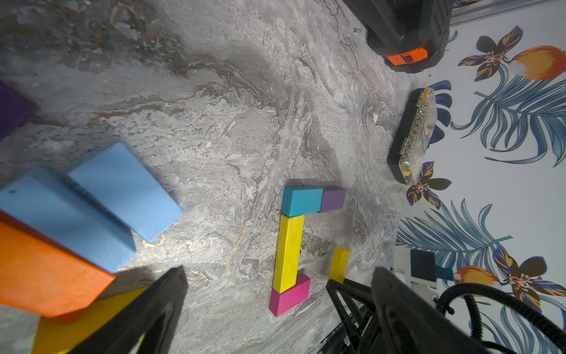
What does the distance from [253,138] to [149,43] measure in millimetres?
99

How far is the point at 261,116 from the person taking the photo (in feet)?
0.64

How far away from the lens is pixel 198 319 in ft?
0.60

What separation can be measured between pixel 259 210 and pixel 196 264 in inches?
2.93

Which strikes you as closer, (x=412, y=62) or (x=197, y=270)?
(x=197, y=270)

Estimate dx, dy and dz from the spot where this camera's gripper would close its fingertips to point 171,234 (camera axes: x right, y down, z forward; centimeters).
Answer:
(-8.4, -0.1, 5.9)

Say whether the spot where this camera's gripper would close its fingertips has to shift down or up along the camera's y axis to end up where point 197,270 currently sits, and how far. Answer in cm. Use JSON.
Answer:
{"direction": "down", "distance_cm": 3.4}

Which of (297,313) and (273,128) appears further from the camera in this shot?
(297,313)

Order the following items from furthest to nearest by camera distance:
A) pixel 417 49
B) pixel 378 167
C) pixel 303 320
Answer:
pixel 378 167 > pixel 303 320 > pixel 417 49

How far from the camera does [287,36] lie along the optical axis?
19.9 cm

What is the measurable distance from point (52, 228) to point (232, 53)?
0.495 ft

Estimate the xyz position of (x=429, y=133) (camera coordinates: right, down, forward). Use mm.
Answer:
(365, -78, 477)

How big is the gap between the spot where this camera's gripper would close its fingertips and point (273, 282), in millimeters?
173

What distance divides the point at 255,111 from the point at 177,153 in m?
0.08

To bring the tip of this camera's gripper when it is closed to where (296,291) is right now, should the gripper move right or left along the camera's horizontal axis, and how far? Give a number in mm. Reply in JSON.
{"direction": "right", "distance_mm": 23}

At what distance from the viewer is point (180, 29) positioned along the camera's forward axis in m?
0.14

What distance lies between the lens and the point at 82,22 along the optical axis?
106 millimetres

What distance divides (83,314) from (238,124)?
0.15 meters

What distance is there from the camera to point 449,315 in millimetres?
544

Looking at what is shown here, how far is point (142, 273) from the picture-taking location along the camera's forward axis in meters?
0.14

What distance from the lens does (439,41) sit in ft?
0.93

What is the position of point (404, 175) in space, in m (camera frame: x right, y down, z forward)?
(0.287, 0.016, 0.449)

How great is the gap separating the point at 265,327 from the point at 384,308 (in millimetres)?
219

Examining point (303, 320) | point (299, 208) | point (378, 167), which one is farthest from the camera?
point (378, 167)

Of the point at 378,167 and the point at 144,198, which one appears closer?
the point at 144,198

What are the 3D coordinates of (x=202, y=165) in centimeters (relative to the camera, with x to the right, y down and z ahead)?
(-6.2, -0.2, 16.3)

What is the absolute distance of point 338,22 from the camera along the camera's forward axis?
25.0 centimetres
